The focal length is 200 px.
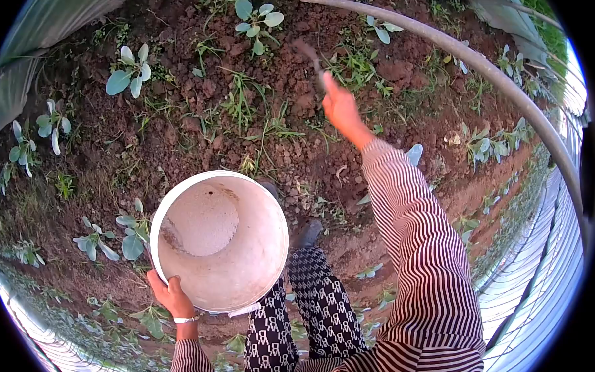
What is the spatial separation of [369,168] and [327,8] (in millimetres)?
520

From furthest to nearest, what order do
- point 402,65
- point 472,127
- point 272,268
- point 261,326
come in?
point 472,127 → point 402,65 → point 272,268 → point 261,326

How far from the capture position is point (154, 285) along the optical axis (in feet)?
0.927

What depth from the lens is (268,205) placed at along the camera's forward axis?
1.564ft

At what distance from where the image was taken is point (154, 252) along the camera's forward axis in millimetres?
285

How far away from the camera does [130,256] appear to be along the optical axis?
0.539 m

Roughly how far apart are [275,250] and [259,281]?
8.9 cm

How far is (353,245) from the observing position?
103.1 centimetres

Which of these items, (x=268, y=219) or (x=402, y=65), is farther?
(x=402, y=65)

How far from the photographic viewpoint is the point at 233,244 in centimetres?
62.6

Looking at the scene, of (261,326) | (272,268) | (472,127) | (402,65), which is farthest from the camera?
(472,127)

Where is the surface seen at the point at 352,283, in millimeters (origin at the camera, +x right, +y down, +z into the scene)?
(398, 705, 1309)

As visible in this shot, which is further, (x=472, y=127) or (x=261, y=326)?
(x=472, y=127)

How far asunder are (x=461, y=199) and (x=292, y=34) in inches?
57.45

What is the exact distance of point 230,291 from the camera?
441 mm

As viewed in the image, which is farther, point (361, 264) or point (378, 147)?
point (361, 264)

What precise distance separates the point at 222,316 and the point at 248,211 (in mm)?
1108

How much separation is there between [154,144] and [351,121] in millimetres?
644

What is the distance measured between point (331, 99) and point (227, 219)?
487 millimetres

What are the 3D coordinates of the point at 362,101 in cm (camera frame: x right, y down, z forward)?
(25.7, -32.1, 71.3)

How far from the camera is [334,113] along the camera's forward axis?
415 mm

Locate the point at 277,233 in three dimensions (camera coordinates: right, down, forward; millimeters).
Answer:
(-48, 118, 493)

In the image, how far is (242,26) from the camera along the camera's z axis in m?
0.374
